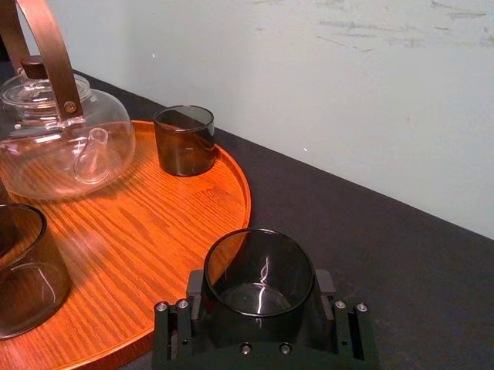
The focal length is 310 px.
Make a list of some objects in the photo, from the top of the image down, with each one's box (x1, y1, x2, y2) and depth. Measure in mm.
1. clear glass teapot: [0, 0, 135, 200], 263 mm
2. round wooden tray: [0, 121, 251, 370], 256 mm

